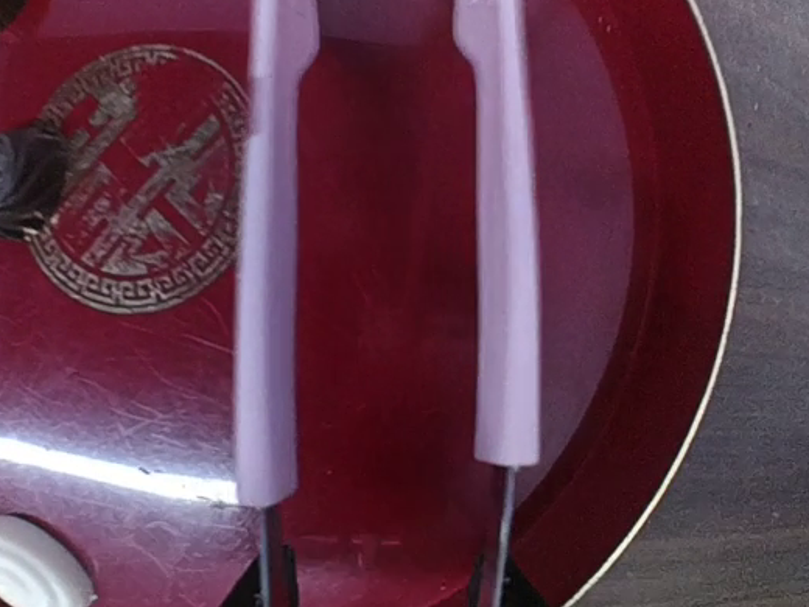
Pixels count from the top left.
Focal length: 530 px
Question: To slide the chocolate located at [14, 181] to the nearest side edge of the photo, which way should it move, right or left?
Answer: Left

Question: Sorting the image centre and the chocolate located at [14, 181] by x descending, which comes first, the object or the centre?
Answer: The centre

